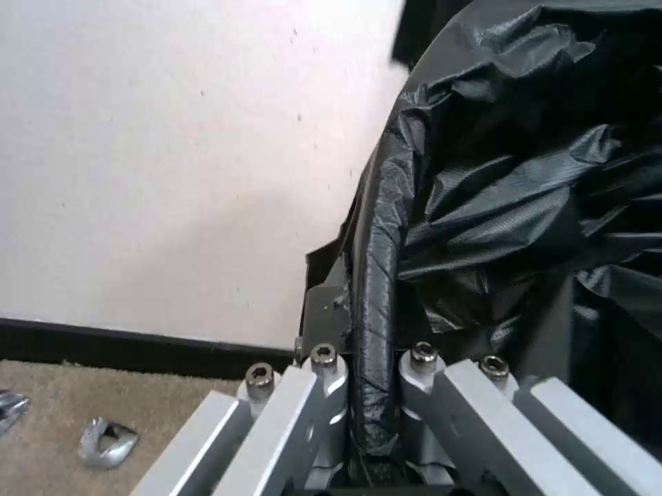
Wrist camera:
Let me know the depth of the spot at column 225, row 87. Give it in cm. Reply in plain English.
The camera's distance to the spot at column 225, row 87 comes out to 37.8 cm.

Tell me if the spot at column 356, row 166 is nearer to the camera than 20 cm. (yes/no)
No

Say which is more distant from the camera: the spot at column 143, row 144 or the spot at column 236, row 273. Reply in plain English.
Comparing the spot at column 236, row 273 and the spot at column 143, row 144, the more distant object is the spot at column 236, row 273.

